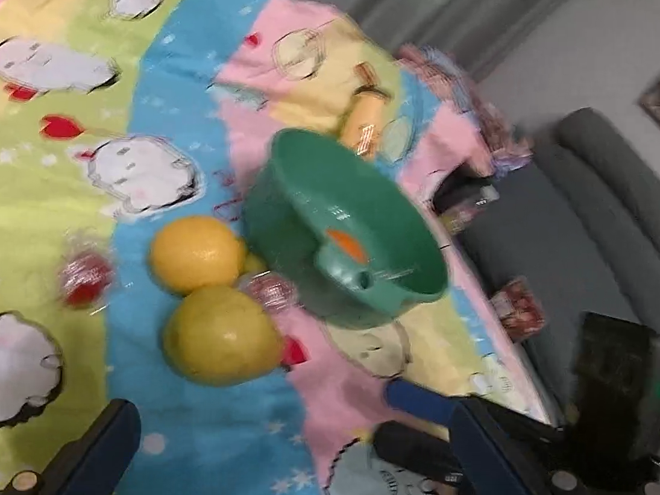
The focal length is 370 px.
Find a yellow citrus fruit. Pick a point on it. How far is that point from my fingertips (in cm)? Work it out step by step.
Where the fingertips would meet: at (298, 393), depth ~ 13.1 cm
Yellow citrus fruit: at (195, 252), depth ~ 20.9 cm
Ahead = object depth - fingertip depth = 20.9 - 13.1 = 7.8 cm
Right of the fingertips ~ -6.0 cm
Down from the fingertips ~ -6.1 cm
Total distance = sqrt(ahead**2 + right**2 + down**2) = sqrt(7.8**2 + (-6.0)**2 + (-6.1)**2) = 11.6 cm
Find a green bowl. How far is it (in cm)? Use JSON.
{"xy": [313, 195], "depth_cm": 39.5}
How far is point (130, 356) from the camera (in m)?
0.183
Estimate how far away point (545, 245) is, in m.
0.770
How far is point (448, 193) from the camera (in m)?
0.930
